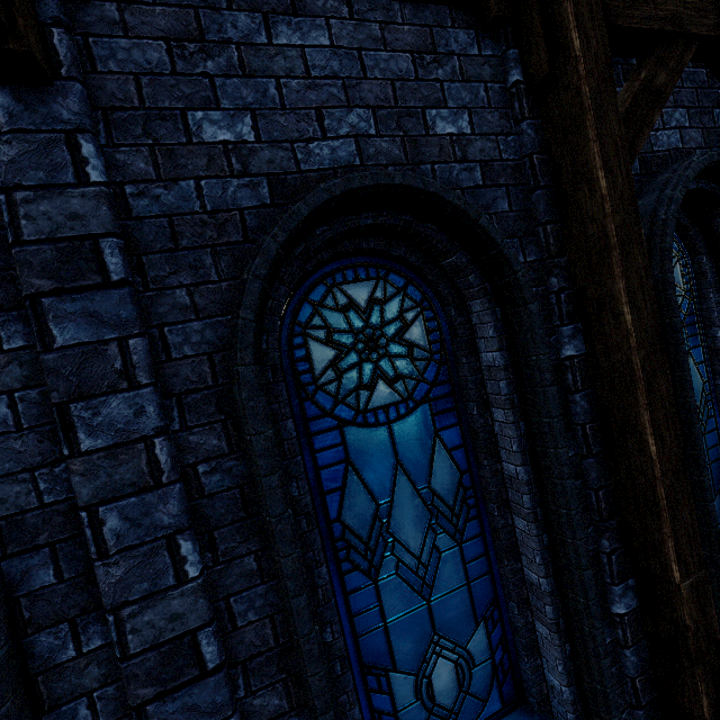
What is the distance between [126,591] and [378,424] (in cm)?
164

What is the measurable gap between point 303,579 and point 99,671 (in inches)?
40.4

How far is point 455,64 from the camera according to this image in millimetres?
2404

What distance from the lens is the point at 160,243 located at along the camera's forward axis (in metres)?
1.82

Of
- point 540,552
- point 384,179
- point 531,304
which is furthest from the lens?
point 540,552

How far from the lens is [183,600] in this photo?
5.74 ft

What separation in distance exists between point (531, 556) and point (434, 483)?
2.60 ft

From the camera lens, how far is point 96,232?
1679mm

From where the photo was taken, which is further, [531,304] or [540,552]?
[540,552]

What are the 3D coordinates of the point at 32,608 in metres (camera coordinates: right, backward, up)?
(-1.47, -1.62, -1.11)

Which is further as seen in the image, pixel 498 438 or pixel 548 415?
pixel 498 438

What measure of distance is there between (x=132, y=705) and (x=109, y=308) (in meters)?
1.85

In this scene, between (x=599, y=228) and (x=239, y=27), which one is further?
(x=599, y=228)

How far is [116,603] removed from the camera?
1661mm

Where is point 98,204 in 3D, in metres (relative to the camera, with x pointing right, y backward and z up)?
(-1.22, -1.68, 0.73)

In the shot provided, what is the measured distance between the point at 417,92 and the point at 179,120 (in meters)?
1.46

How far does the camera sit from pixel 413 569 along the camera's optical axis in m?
2.64

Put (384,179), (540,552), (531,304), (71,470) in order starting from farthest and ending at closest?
(540,552)
(531,304)
(384,179)
(71,470)

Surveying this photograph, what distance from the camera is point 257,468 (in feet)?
5.58

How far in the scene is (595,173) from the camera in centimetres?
225

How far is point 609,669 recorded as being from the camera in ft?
7.57

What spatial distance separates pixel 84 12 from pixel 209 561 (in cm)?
278

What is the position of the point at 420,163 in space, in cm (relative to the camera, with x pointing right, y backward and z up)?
(38, -230, 125)
